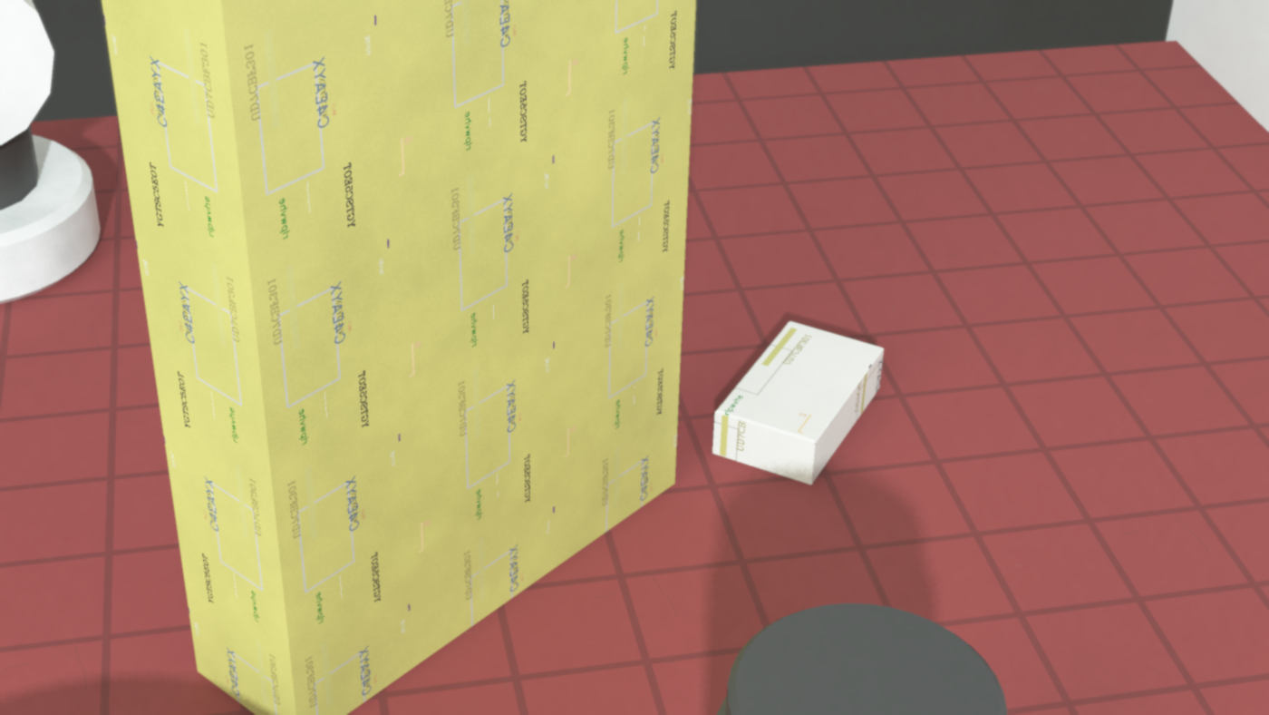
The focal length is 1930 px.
Prompt: Find the true width of the box seen at (798,402). Use mm.
Response: about 48 millimeters

Prompt: What's the camera depth reading for the box seen at (798,402)? Use mm.
Response: about 789 millimeters

